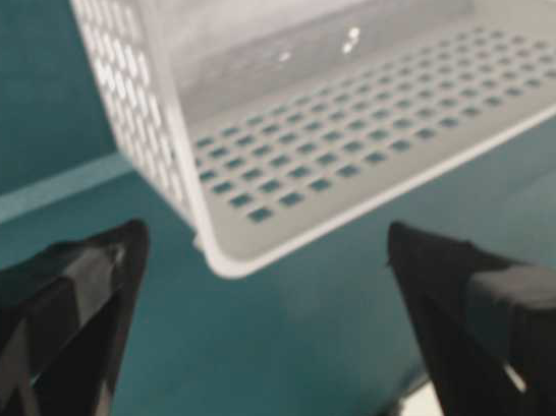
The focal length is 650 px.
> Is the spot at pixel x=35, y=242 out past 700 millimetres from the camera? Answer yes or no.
No.
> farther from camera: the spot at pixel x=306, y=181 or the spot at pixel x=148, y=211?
The spot at pixel x=148, y=211.
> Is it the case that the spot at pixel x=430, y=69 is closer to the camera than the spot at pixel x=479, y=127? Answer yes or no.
No.
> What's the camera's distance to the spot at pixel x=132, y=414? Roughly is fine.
390 millimetres.
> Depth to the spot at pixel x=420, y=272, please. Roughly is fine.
142 millimetres.
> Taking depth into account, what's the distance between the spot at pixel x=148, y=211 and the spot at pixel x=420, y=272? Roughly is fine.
234 millimetres.
